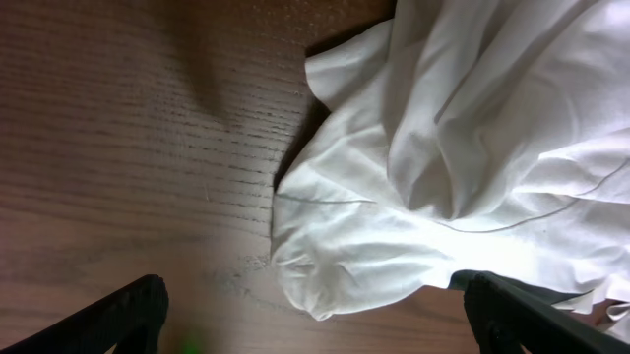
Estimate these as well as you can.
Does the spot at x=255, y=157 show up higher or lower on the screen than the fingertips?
higher
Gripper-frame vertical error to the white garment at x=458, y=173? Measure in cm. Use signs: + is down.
-1.8
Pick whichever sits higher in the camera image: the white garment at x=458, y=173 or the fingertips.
the white garment at x=458, y=173
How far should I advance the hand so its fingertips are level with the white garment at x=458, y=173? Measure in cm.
4.4
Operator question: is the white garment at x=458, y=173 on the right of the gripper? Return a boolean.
true
